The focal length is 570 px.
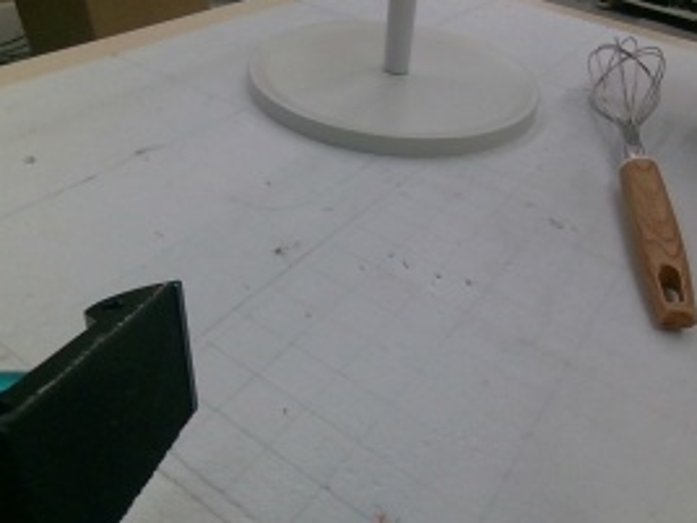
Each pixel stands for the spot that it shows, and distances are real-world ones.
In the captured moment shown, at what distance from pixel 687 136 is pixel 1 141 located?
455 millimetres

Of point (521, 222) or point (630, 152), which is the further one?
point (630, 152)

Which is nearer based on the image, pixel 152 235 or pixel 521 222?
pixel 152 235

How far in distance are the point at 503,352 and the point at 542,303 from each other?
4.0cm

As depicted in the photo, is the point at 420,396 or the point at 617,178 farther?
the point at 617,178

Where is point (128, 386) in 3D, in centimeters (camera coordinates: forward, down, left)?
(8.1, 1.7, 3.0)

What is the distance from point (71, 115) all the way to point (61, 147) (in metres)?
0.040

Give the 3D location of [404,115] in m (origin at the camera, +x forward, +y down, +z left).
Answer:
(0.364, -0.094, -0.037)

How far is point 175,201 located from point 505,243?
0.170 meters

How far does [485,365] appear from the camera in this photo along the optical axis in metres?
0.219

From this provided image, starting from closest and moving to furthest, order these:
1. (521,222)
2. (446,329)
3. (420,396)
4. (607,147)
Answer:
(420,396) → (446,329) → (521,222) → (607,147)

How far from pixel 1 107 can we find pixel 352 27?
263mm

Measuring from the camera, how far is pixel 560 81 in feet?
1.553

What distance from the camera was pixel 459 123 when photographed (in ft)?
1.183

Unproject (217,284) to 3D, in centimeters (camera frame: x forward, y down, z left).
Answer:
(25.1, 1.0, 5.6)

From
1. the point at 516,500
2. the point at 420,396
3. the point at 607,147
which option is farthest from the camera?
the point at 607,147

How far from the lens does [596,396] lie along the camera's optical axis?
20.9 cm

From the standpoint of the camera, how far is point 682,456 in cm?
18.9

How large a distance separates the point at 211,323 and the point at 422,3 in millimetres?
523

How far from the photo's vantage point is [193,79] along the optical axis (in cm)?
41.9

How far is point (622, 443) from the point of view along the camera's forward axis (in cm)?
19.3

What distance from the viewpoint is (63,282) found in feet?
0.811

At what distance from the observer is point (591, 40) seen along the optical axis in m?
0.576
